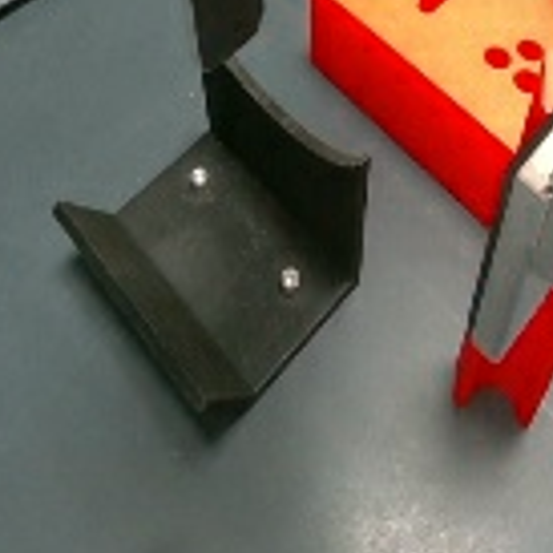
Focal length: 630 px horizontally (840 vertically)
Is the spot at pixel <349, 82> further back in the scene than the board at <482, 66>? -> Yes.
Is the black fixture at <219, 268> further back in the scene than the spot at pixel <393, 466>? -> Yes.
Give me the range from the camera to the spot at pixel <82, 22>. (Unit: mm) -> 446 mm.
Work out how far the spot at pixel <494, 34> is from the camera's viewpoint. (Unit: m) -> 0.350 m.
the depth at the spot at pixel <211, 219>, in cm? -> 35.7 cm.
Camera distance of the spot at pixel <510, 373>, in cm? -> 29.2 cm.
